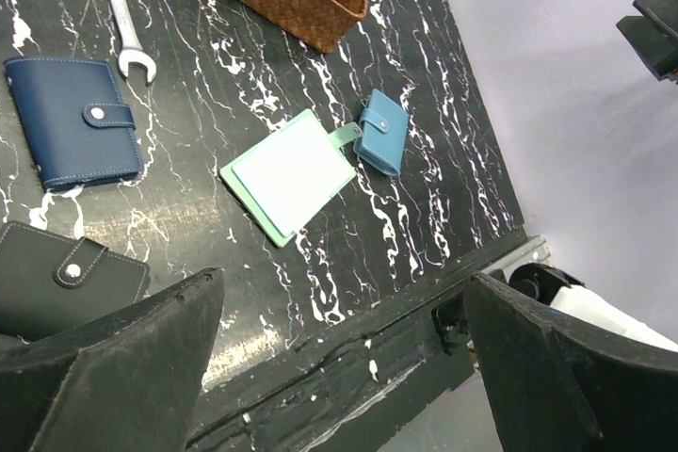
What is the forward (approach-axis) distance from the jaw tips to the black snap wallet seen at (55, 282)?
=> 8.0 centimeters
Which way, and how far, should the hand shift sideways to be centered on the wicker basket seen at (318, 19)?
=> left: 3.5 centimeters
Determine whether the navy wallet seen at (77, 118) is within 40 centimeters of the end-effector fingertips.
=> yep
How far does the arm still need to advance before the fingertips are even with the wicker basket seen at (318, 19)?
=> 43.6 centimeters
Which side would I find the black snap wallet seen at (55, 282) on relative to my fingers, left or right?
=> left
